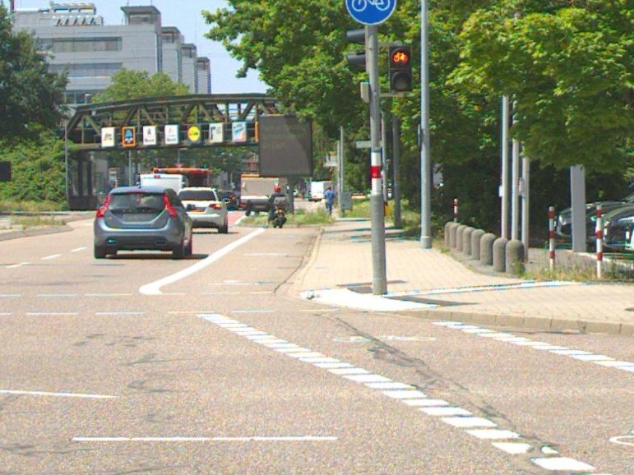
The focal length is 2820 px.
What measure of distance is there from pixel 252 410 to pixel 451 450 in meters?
2.67

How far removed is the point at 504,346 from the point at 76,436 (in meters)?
7.92

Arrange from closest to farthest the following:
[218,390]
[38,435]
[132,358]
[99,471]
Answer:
1. [99,471]
2. [38,435]
3. [218,390]
4. [132,358]

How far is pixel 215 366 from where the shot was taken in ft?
67.6

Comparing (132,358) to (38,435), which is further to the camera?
(132,358)

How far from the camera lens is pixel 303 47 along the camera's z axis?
6820 cm

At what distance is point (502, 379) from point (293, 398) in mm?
2048

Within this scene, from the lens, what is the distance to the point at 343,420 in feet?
53.1

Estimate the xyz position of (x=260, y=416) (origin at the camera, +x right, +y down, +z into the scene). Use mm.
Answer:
(-328, 1034, 16435)

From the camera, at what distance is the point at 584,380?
61.4 feet

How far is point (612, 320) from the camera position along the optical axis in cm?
2567

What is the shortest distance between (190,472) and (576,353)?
8.58 metres

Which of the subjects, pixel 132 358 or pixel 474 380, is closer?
pixel 474 380

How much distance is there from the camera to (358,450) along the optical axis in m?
14.4

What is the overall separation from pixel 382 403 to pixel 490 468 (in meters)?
3.66

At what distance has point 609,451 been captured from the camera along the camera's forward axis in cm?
1436

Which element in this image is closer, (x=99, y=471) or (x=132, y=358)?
(x=99, y=471)

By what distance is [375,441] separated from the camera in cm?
1475

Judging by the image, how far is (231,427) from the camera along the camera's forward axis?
1579 cm

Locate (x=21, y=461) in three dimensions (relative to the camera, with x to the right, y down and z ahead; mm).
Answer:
(-1465, 1105, 14026)

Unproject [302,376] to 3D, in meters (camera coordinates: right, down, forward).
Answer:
(-0.10, 0.96, 19.59)

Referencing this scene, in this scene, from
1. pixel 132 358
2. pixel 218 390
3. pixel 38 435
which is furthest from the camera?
pixel 132 358

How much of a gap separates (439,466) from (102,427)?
110 inches
